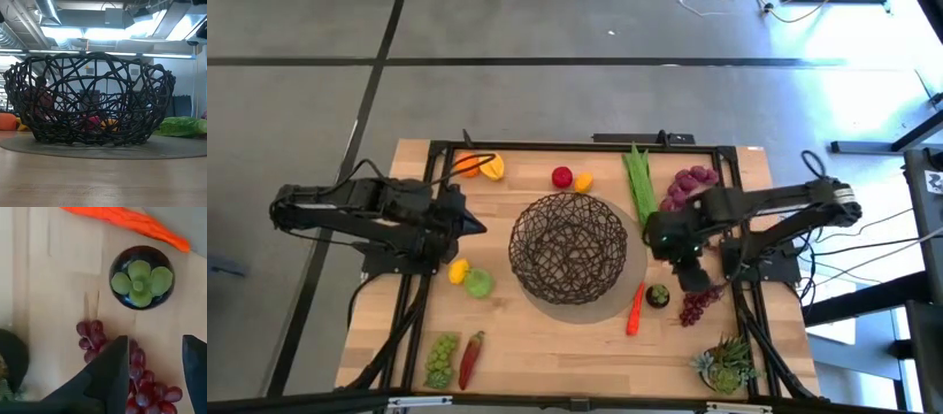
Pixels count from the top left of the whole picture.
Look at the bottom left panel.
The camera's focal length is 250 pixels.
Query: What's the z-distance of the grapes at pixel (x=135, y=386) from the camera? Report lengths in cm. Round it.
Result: 26
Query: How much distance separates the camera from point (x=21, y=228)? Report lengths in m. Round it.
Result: 0.31
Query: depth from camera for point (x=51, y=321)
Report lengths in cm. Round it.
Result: 33
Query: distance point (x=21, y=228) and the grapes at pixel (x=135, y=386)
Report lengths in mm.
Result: 232
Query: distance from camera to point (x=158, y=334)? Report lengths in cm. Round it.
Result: 28
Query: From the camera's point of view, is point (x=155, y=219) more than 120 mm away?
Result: yes
